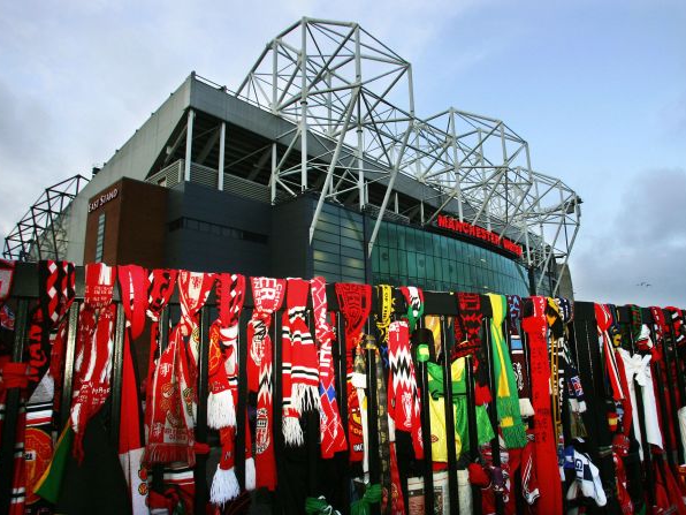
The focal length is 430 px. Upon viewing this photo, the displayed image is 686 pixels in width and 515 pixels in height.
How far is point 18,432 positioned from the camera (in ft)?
7.78

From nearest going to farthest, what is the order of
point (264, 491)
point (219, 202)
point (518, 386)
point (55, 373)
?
point (55, 373) < point (264, 491) < point (518, 386) < point (219, 202)

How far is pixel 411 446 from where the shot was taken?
3.32 meters

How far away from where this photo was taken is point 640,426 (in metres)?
4.44

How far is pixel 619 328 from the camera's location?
468cm

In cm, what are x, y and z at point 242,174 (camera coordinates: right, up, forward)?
(-862, 711, 3671)

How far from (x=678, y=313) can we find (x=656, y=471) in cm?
192

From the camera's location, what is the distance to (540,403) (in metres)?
3.83

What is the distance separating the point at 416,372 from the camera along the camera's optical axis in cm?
351

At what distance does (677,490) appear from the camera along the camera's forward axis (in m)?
4.39

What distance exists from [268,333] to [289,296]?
31 cm

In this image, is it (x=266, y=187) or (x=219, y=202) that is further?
(x=266, y=187)

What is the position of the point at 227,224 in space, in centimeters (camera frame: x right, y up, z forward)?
(-758, 220, 2810)

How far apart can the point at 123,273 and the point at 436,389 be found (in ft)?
8.34

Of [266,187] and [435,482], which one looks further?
[266,187]

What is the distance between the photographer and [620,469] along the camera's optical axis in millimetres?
4103

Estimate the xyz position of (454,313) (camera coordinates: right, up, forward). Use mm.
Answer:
(967, -489, 3716)

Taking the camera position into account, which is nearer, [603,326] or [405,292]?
[405,292]

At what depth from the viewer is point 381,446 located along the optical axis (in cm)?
324

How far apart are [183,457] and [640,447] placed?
439cm

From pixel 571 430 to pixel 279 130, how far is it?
32248 millimetres

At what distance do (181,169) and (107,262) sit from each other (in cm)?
735

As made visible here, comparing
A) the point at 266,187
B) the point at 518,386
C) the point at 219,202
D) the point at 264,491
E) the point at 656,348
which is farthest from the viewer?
the point at 266,187
